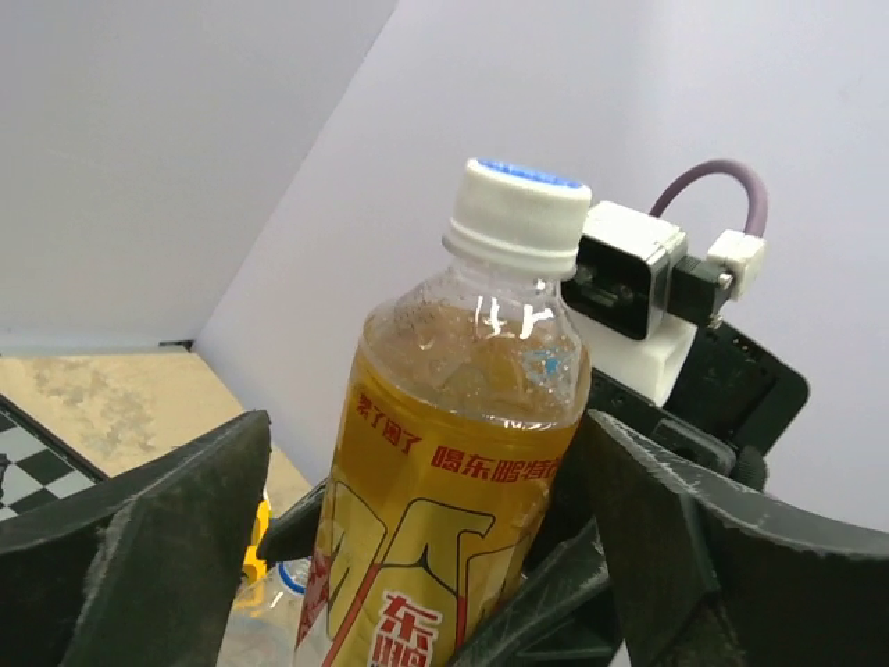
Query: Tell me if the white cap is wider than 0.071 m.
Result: No.
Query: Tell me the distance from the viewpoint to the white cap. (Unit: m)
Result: The depth is 0.113 m.
